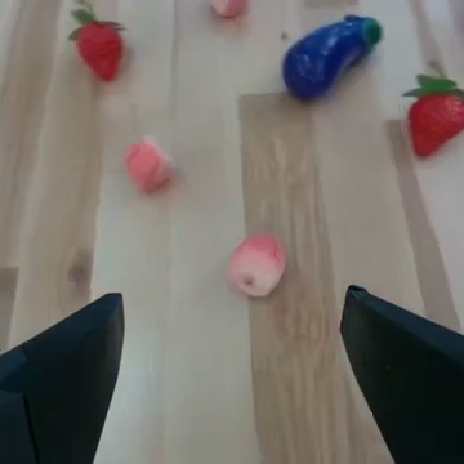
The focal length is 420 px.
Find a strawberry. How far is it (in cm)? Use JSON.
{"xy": [440, 115], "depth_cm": 22.9}
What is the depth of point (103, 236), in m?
0.245
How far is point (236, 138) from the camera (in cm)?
26.2
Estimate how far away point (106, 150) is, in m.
0.268
